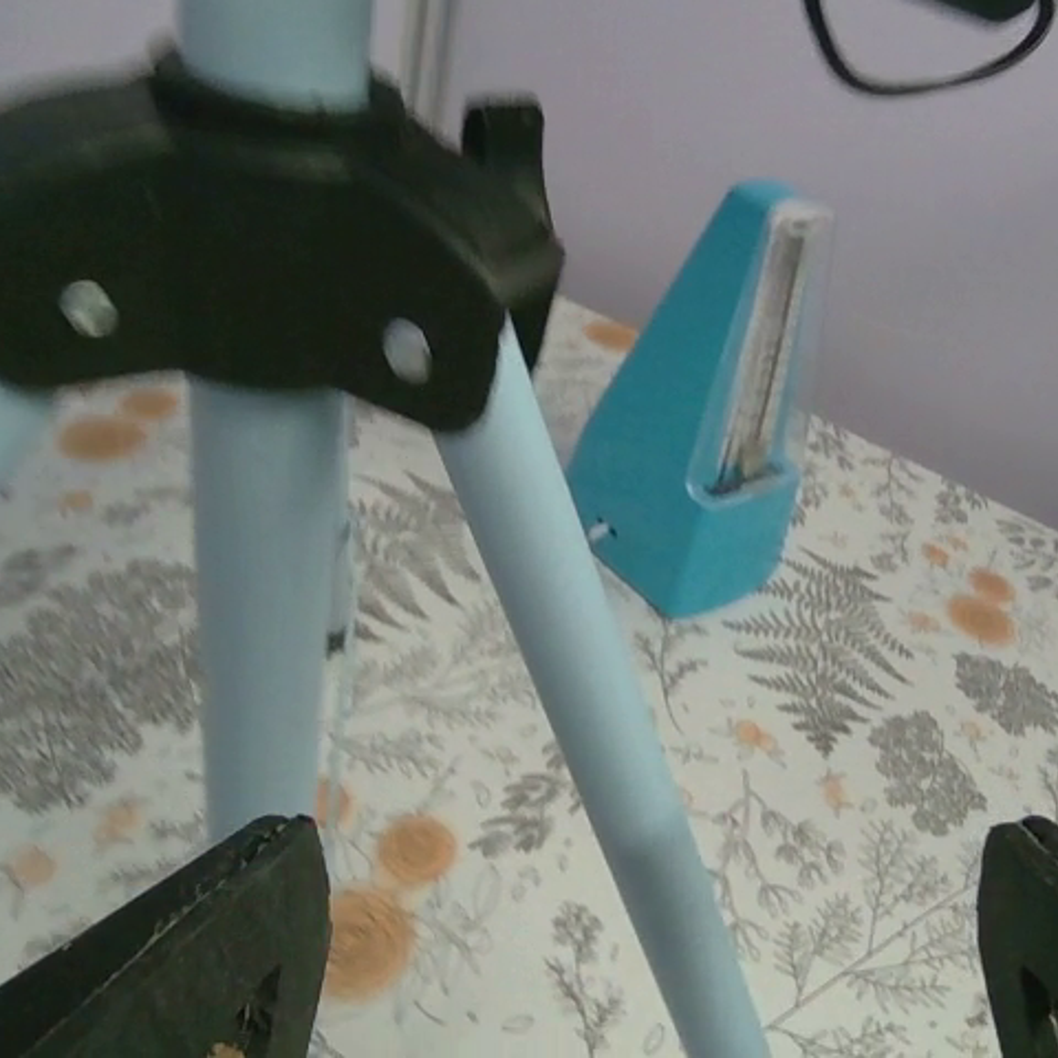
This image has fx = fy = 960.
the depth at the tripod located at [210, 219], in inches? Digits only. 4.0
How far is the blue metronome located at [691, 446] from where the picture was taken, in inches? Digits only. 17.7
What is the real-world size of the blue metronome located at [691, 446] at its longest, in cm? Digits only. 18.9
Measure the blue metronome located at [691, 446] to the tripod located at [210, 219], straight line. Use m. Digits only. 0.355
